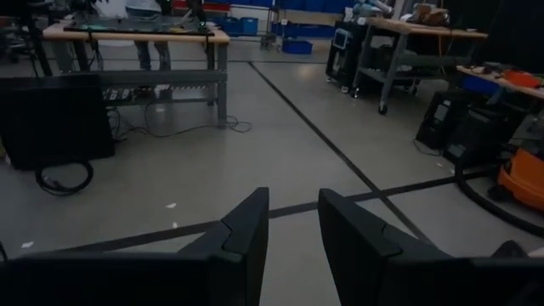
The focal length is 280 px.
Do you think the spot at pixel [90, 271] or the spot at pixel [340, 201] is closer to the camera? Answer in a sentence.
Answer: The spot at pixel [90, 271] sits closer.
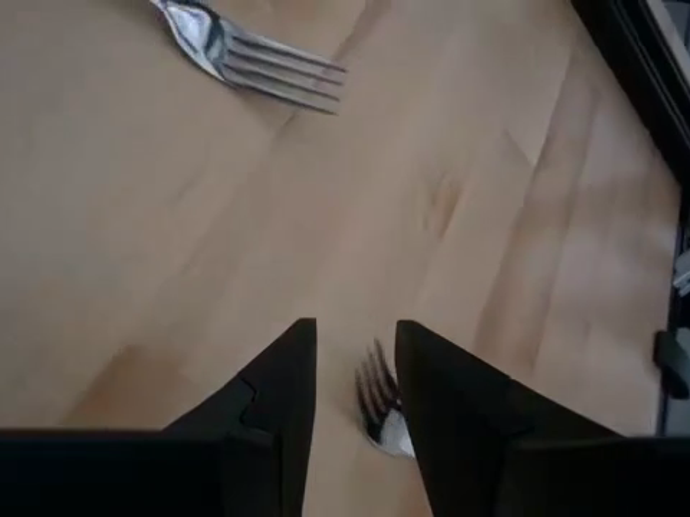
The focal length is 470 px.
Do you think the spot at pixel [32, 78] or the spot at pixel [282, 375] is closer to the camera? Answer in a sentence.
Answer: The spot at pixel [282, 375] sits closer.
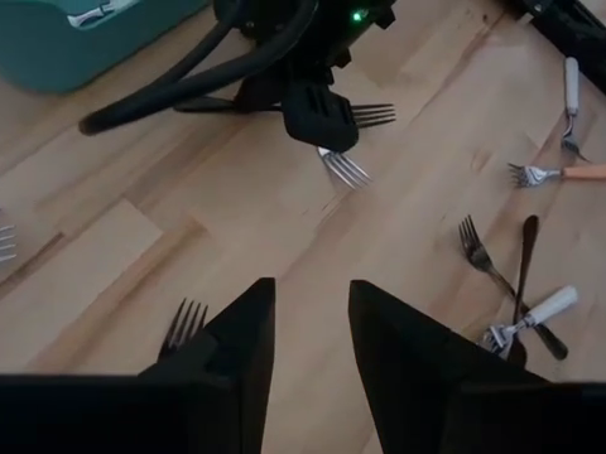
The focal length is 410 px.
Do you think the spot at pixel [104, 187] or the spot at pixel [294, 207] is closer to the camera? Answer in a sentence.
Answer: The spot at pixel [104, 187] sits closer.
